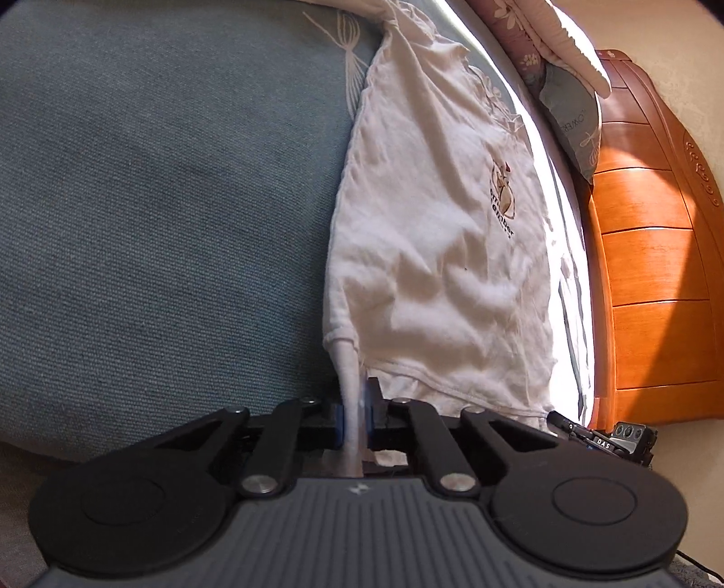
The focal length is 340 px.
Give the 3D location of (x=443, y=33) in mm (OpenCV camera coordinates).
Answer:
(119, -385, 349)

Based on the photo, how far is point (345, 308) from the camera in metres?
0.143

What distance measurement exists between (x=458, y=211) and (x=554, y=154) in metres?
0.817

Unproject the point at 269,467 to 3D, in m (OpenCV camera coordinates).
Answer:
(-0.019, 0.035, 0.065)

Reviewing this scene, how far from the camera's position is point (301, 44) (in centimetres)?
15.9

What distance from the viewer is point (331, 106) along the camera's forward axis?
0.568 ft

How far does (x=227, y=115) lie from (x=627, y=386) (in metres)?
1.102

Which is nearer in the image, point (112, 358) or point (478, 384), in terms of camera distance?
point (112, 358)

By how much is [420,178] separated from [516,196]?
0.252 metres

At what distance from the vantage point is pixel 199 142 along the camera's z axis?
118mm

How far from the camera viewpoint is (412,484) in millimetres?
62

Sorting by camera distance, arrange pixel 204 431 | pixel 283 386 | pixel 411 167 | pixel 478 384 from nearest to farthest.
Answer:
pixel 204 431 < pixel 283 386 < pixel 411 167 < pixel 478 384

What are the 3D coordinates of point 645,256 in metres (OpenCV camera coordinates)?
(0.927, -0.159, 0.786)

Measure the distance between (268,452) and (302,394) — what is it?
0.252ft

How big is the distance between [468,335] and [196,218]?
0.665 ft

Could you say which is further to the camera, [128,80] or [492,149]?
[492,149]

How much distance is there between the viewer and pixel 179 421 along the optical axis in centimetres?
10.4

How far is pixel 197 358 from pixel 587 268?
1116mm

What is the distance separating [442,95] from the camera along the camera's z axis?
29.3cm

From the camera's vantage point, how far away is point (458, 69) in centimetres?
35.3

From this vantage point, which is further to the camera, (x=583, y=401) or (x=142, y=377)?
(x=583, y=401)

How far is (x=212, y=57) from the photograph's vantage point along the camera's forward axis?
0.392 ft

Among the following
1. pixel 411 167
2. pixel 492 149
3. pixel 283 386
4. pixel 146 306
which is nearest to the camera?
pixel 146 306
